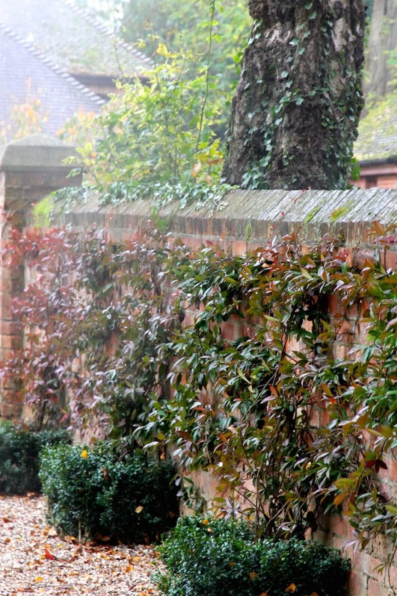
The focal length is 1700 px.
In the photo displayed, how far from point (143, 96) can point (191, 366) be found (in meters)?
5.06

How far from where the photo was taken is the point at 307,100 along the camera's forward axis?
10.3 metres

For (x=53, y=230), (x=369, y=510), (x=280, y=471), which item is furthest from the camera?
(x=53, y=230)

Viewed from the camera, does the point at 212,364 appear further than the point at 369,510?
Yes

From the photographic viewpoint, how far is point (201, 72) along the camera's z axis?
45.9 feet

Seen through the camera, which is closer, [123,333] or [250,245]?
[250,245]

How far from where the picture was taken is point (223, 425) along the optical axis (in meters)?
8.27

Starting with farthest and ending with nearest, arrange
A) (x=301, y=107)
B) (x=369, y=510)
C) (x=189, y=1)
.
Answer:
(x=189, y=1), (x=301, y=107), (x=369, y=510)

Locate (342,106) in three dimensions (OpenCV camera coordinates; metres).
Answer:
(0.90, -1.20, 10.64)

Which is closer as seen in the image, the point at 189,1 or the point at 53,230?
the point at 53,230

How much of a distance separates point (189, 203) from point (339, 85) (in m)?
1.26

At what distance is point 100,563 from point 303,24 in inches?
137

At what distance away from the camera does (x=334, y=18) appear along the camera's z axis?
1052 cm

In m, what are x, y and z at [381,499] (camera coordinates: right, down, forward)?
(0.67, 0.74, 6.22)

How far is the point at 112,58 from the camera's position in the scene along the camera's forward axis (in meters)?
45.2

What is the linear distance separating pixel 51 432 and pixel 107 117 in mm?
2791

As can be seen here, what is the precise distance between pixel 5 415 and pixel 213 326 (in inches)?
316

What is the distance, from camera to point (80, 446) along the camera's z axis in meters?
11.6

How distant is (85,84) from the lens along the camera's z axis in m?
44.9

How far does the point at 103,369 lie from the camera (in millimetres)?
12197

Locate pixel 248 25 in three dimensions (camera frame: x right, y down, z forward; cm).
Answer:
(116, -636, 3963)

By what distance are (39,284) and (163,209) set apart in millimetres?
4747

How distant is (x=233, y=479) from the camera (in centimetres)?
785
